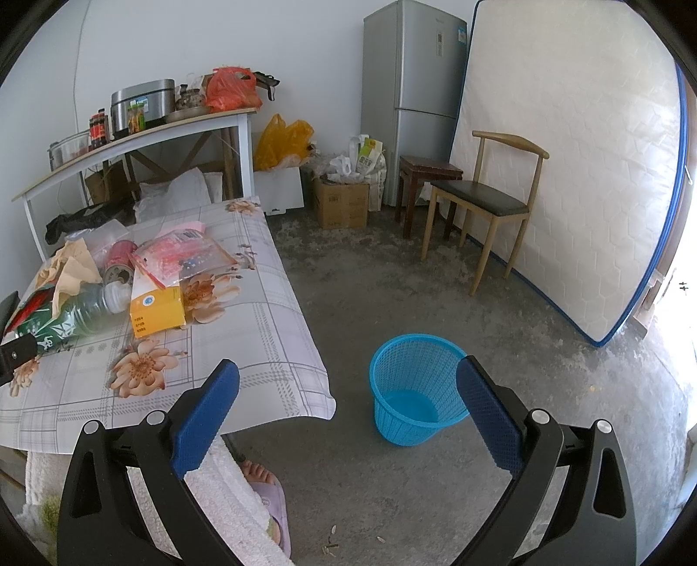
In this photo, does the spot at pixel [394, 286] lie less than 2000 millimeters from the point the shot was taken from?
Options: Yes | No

Yes

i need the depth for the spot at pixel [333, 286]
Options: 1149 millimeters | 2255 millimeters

1149 millimeters

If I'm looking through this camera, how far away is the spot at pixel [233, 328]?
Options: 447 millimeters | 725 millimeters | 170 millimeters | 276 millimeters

276 millimeters

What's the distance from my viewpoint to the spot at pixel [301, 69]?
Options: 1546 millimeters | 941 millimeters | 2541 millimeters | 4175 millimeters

1546 millimeters

